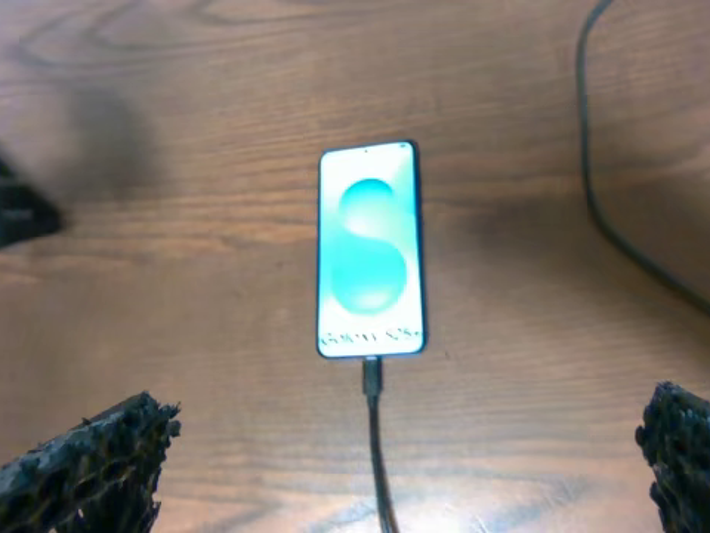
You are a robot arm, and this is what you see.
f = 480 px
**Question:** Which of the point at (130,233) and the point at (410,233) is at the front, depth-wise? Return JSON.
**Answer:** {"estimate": "point at (410,233)"}

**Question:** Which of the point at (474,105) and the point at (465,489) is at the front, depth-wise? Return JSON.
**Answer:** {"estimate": "point at (465,489)"}

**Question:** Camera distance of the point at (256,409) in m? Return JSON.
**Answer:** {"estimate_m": 0.338}

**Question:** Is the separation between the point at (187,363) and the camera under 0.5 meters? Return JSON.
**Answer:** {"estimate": true}

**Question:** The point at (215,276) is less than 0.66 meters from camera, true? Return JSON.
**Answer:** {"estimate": true}

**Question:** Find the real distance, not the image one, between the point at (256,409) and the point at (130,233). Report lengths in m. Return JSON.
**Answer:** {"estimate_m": 0.185}

